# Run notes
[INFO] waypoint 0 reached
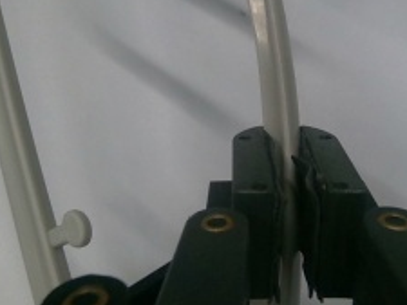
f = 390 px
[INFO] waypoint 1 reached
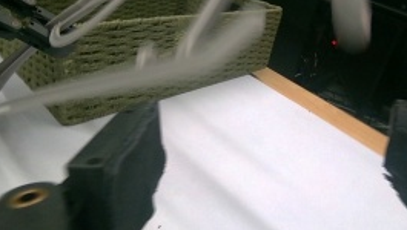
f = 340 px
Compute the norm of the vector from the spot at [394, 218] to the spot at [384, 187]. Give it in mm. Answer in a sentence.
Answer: I'd say 48 millimetres.
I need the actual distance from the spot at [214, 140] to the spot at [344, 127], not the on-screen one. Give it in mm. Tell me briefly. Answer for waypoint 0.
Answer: Straight line: 50 millimetres.
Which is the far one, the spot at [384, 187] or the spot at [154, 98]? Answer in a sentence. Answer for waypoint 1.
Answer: It would be the spot at [154, 98].
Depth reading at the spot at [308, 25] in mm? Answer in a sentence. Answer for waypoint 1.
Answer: I'd say 1575 millimetres.
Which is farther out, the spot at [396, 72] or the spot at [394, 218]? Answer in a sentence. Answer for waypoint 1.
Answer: I think the spot at [396, 72].
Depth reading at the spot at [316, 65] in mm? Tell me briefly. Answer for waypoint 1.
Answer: 1982 millimetres or so.
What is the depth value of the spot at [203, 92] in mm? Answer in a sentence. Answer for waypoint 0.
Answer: I'd say 163 millimetres.
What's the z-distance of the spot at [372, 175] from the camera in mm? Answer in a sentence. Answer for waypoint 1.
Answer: I'd estimate 412 millimetres.
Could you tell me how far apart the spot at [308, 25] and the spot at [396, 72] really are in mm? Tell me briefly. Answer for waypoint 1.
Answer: ~518 millimetres
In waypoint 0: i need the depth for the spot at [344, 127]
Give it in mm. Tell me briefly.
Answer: 146 millimetres, roughly.
